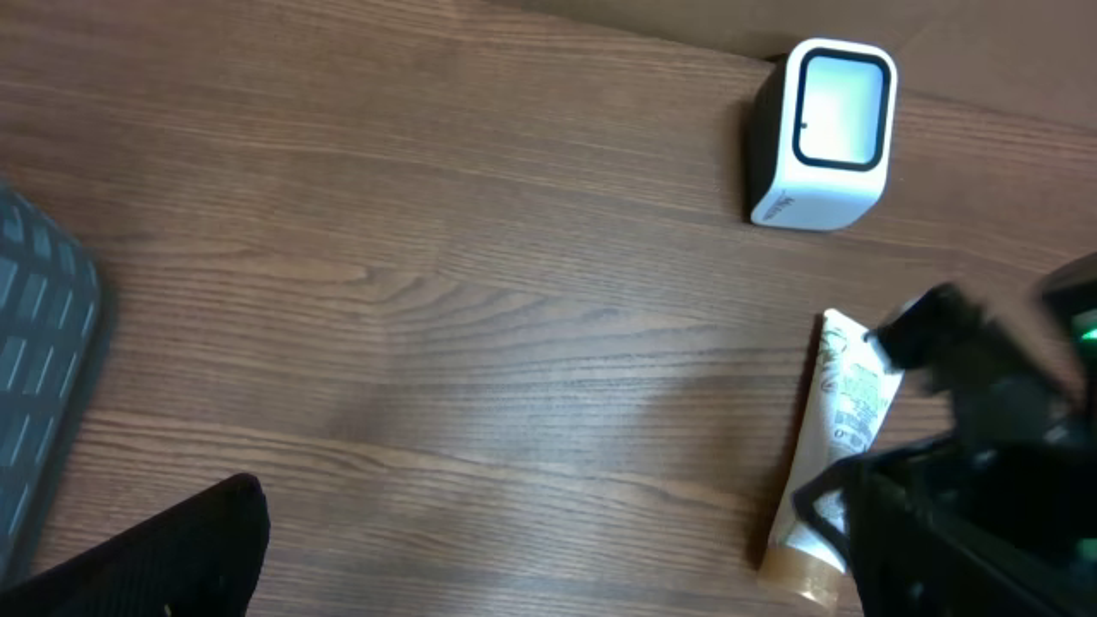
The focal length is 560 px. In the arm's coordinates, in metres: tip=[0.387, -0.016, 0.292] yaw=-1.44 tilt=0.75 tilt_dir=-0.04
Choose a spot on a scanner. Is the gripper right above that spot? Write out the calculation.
Scanner: at (828, 132)
Going straight down, the gripper lands at: (478, 477)
Offset right in the image ≈ 0.241 m
Offset up in the image ≈ 0.246 m
Image right, in the arm's axes = (cos(yaw), sin(yaw)) = (cos(-1.44), sin(-1.44)) = (0.130, -0.991)
Image up, in the arm's axes = (-sin(yaw), cos(yaw)) = (0.991, 0.130)
Move = offset right * image right + offset up * image up = 0.241 * (0.130, -0.991) + 0.246 * (0.991, 0.130) = (0.275, -0.207) m
Goal = tip + move = (0.387, -0.016) + (0.275, -0.207) = (0.662, -0.223) m
Length of the move = sqrt(0.275^2 + (-0.207)^2) = 0.344 m
Lined up (within 0.02 m)? 0.344 >= 0.02, so no
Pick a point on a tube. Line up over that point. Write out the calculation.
Tube: at (842, 420)
Going straight down, the gripper lands at: (478, 477)
Offset right in the image ≈ 0.269 m
Offset up in the image ≈ 0.042 m
Image right, in the arm's axes = (cos(yaw), sin(yaw)) = (cos(-1.44), sin(-1.44)) = (0.130, -0.991)
Image up, in the arm's axes = (-sin(yaw), cos(yaw)) = (0.991, 0.130)
Move = offset right * image right + offset up * image up = 0.269 * (0.130, -0.991) + 0.042 * (0.991, 0.130) = (0.077, -0.261) m
Goal = tip + move = (0.387, -0.016) + (0.077, -0.261) = (0.464, -0.277) m
Length of the move = sqrt(0.077^2 + (-0.261)^2) = 0.272 m
Lined up before the move (within 0.02 m)? 0.272 >= 0.02, so no
